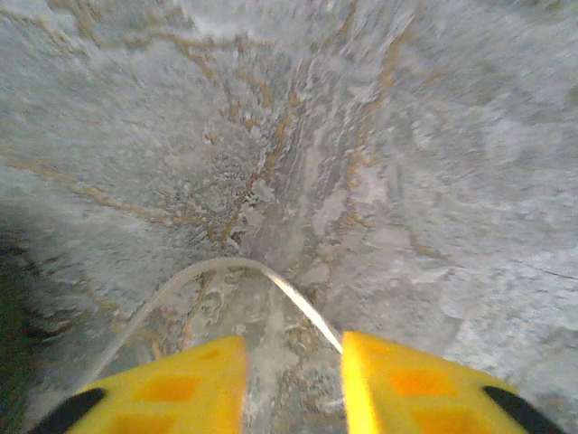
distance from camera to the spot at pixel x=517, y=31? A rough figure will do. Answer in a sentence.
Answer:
The z-distance from the camera to the spot at pixel x=517, y=31 is 5 inches.
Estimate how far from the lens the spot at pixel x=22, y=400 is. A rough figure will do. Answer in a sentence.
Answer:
Judging by eye, the spot at pixel x=22, y=400 is 5 inches from the camera.
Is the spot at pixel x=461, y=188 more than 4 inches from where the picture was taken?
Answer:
yes
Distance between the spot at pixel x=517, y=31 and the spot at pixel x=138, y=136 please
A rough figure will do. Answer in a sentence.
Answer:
Going straight from the spot at pixel x=517, y=31 to the spot at pixel x=138, y=136 covers 5 inches.
